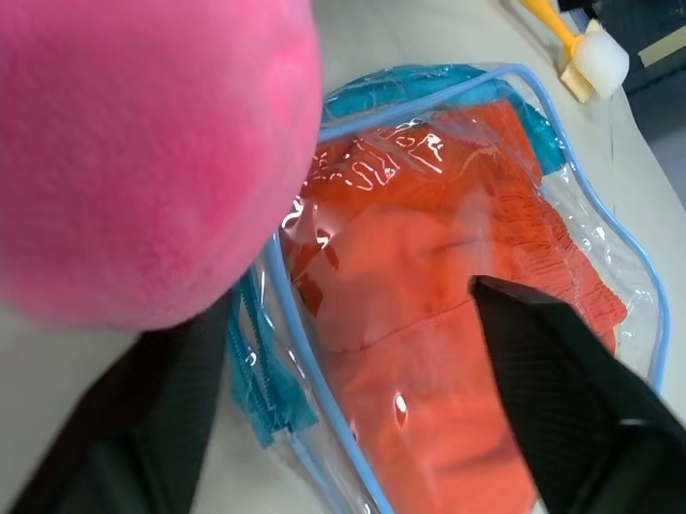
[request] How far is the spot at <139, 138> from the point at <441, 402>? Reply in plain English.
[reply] Straight-line distance, the spot at <139, 138> to the point at <441, 402>: 12.1 centimetres.
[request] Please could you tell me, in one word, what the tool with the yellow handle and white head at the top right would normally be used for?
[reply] Cleaning
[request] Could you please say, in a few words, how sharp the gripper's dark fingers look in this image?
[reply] Blurry and out of focus
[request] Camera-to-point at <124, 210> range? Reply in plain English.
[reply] From the viewpoint of this photo, the point at <124, 210> is 5.4 centimetres away.
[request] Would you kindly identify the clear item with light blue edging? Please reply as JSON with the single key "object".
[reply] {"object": "clear plastic zippered pouch"}
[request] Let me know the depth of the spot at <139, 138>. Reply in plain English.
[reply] The estimated depth of the spot at <139, 138> from the camera is 5.4 centimetres.
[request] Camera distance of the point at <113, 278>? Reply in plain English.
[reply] The point at <113, 278> is at a depth of 5.6 centimetres.
